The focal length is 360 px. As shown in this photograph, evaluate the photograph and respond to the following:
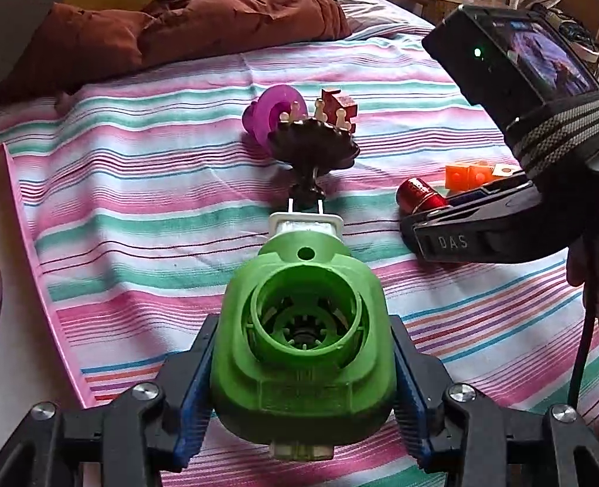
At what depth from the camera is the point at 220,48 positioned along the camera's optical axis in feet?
1.316

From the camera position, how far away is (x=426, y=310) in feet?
0.648

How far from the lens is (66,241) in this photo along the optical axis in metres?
0.207

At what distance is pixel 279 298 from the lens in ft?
0.314

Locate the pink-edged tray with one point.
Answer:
(30, 287)

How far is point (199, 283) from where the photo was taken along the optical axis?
0.200 m

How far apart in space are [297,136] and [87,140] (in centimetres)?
19.3

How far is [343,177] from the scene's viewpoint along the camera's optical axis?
0.271 metres

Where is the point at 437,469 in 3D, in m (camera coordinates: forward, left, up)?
(0.064, -0.030, -0.050)

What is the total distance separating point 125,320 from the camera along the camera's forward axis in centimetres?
17.3

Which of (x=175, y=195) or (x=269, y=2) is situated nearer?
(x=175, y=195)

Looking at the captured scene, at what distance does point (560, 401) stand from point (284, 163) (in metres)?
0.259

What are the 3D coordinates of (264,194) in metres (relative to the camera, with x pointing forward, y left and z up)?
(0.254, 0.025, 0.034)

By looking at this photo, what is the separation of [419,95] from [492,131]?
0.096m

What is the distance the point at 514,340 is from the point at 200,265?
19.6 cm

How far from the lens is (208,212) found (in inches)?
9.30

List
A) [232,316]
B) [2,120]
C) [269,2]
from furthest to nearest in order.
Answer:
[269,2] → [2,120] → [232,316]

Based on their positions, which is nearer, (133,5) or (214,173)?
(214,173)
